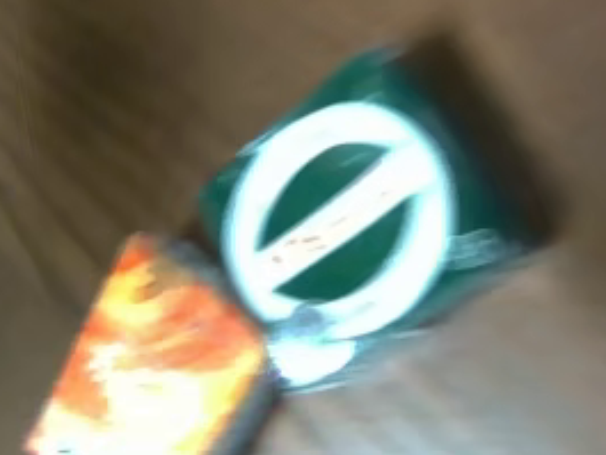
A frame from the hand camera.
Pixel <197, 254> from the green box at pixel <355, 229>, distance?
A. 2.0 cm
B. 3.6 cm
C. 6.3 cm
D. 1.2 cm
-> C
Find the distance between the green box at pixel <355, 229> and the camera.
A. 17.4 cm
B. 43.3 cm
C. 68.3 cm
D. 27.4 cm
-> A
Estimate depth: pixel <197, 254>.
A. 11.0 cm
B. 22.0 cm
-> B
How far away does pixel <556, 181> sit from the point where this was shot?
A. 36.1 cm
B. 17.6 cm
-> B
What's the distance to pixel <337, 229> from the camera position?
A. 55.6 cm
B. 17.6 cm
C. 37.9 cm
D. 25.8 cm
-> B
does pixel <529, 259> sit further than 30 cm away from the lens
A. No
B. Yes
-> A
